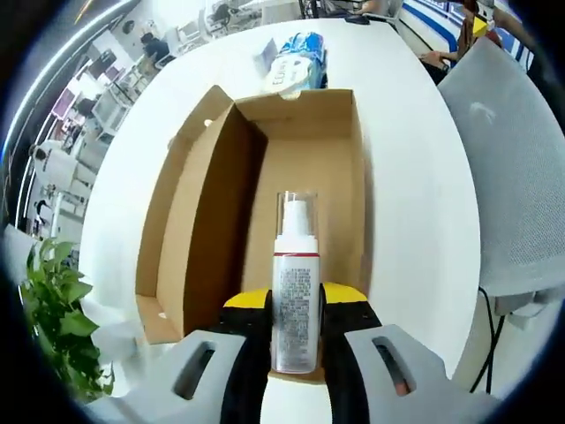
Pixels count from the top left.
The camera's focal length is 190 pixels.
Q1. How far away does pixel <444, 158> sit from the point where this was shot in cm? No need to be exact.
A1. ~22 centimeters.

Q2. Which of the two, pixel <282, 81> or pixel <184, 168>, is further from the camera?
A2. Pixel <184, 168>.

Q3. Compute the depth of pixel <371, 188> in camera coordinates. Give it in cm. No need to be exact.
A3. ~23 centimeters.

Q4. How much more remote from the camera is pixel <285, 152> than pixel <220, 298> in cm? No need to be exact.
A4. ~8 centimeters.

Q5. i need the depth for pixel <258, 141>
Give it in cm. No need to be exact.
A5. ~27 centimeters.

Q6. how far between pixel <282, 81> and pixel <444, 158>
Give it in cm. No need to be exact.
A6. ~29 centimeters.

